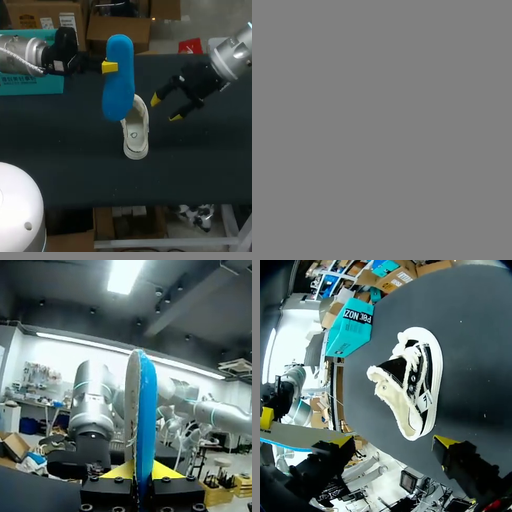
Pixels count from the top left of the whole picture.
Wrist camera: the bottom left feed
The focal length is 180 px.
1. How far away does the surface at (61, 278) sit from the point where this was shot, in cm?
About 301.7 centimeters from the camera.
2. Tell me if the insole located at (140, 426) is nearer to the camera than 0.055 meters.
Nope
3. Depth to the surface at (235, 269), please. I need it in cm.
About 165.6 centimeters from the camera.
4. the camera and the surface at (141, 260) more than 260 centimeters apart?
Nope
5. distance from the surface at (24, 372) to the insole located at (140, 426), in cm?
roughly 512.6 centimeters
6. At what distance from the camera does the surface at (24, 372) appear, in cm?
I'd say 434.8 centimeters.
